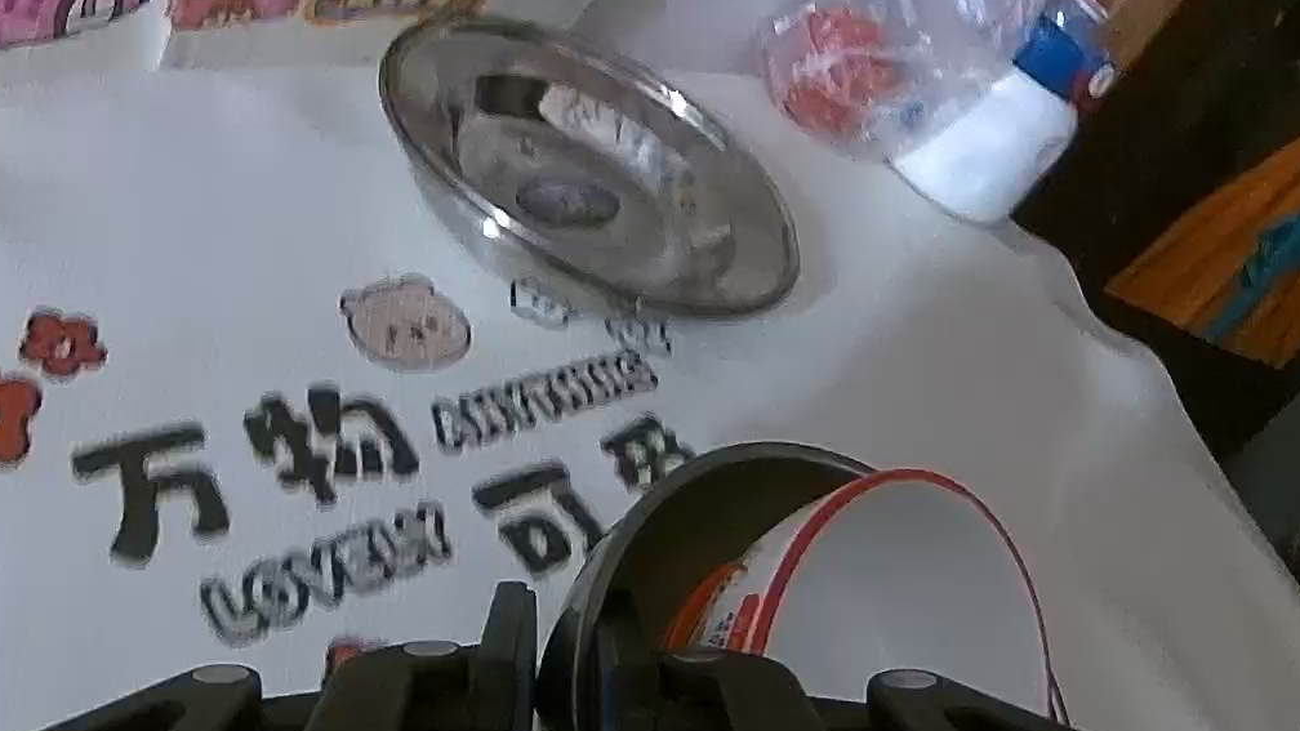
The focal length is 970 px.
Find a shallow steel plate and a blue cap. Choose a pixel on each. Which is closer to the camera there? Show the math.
Shallow steel plate: at (590, 164), depth: about 36.5 cm
Blue cap: at (1055, 56), depth: about 47.1 cm
Depths: 36.5 < 47.1
Answer: shallow steel plate
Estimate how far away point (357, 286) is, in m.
0.274
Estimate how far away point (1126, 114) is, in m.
0.628
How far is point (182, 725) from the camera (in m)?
0.080
